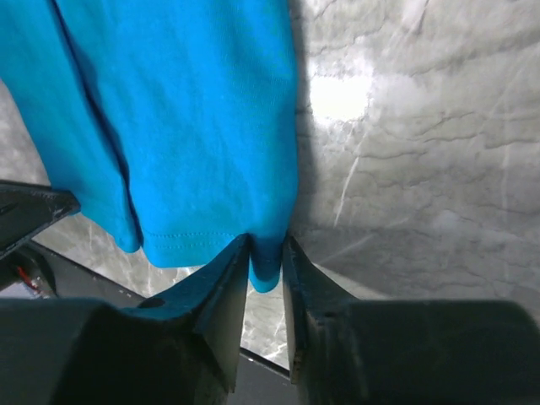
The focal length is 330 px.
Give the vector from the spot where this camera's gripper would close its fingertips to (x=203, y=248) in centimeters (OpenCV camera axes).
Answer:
(-3.0, 0.5, 1.3)

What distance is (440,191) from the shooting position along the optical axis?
0.104 metres

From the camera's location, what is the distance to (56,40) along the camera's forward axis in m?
0.151

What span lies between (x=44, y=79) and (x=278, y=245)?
16.0 centimetres

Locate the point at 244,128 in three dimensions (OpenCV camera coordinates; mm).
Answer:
(-11, -25, 116)

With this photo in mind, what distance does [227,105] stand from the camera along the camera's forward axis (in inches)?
4.53

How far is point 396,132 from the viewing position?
10.2cm

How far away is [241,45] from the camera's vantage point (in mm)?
105

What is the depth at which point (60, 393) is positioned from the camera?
29 mm

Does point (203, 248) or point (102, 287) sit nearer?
point (203, 248)

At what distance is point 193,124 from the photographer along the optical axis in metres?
0.135

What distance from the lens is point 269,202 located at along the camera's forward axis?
0.126 m

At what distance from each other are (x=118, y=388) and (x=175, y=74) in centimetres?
11.8

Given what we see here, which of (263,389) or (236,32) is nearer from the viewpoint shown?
(236,32)

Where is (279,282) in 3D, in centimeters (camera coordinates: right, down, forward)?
(0.2, 4.1, 16.9)

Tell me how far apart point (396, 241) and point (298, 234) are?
0.042 metres

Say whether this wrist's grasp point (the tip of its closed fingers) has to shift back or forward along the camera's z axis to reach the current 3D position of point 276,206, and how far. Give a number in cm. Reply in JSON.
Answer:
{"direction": "back", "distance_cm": 2.2}

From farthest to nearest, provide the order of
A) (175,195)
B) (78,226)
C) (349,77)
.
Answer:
(78,226) → (175,195) → (349,77)

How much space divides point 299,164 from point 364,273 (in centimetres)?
5.3

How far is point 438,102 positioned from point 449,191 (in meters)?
0.028

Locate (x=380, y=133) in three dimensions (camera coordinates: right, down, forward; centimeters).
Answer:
(3.3, -2.1, 10.5)

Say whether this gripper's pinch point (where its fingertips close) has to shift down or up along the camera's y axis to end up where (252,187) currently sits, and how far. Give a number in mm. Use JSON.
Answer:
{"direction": "up", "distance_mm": 23}

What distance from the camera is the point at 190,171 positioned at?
144 mm

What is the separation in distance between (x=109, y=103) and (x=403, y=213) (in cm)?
13.8

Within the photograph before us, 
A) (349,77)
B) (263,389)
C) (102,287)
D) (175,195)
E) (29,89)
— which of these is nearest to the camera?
(349,77)

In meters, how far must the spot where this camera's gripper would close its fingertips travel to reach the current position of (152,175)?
0.061
